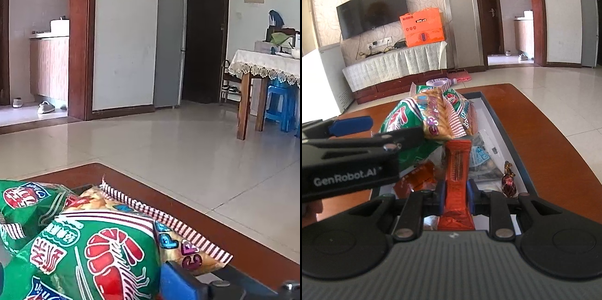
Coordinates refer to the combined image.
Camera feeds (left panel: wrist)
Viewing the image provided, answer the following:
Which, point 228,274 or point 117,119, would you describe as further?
point 117,119

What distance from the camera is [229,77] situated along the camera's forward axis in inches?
168.84

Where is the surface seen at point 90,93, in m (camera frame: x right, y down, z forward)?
(-0.494, -0.488, 2.702)

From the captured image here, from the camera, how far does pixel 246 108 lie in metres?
2.551

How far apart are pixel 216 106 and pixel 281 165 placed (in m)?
2.224

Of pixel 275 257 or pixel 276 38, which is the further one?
pixel 276 38

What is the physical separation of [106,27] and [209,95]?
7.069ft

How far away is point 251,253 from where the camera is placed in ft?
1.109

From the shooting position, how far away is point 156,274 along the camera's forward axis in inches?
5.47

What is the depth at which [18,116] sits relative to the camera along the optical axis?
277.8cm

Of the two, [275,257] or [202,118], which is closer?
[275,257]

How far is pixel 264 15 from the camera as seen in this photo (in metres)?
3.761

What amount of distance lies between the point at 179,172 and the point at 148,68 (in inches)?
65.48

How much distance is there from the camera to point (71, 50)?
265.5cm

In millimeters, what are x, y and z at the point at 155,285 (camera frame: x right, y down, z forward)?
(4, 61, 137)

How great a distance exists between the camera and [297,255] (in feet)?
3.637

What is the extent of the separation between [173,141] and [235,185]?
0.770 metres
